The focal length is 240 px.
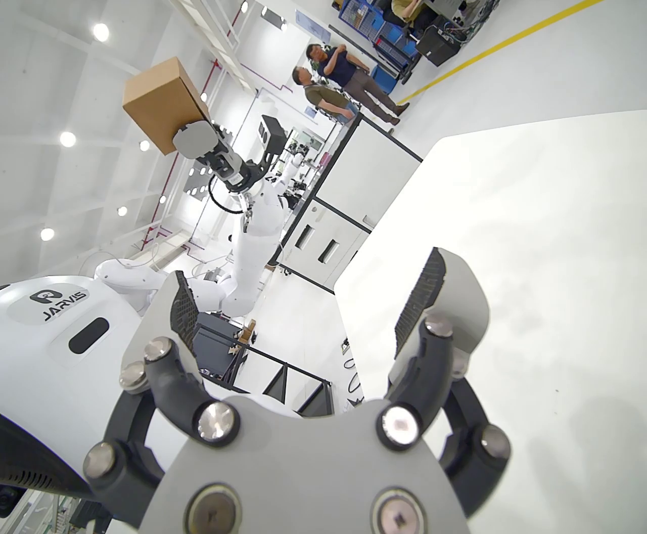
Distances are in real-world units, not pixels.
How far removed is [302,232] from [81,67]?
3.766m

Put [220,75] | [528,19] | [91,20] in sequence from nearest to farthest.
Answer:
[528,19], [91,20], [220,75]

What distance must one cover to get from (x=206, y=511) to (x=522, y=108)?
6.413 ft

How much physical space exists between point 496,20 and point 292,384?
3974 mm

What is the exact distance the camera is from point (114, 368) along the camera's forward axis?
323 millimetres

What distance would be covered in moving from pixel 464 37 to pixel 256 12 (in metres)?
4.454

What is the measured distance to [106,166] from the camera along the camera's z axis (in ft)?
12.404

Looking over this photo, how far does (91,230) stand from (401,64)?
582.0 centimetres

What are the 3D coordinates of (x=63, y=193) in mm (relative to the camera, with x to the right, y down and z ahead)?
(-3559, -886, 3279)

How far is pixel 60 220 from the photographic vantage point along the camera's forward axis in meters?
3.454

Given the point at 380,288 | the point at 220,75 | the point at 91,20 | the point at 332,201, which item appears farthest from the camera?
the point at 220,75

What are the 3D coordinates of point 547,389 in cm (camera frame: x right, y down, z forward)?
(23.9, 13.7, 22.9)

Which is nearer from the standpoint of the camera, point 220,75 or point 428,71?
point 428,71

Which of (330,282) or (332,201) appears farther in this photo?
(330,282)

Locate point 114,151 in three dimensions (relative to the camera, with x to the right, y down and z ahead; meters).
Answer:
(-3.192, -1.671, 3.778)

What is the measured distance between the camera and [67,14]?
217.1 centimetres

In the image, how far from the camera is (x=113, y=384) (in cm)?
31.1

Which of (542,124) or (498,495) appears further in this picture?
(542,124)

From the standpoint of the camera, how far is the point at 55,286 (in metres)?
0.339

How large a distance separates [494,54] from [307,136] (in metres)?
4.156

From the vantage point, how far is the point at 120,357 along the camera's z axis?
1.108 ft

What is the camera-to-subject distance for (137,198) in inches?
184.30

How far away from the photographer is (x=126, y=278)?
1.655 feet
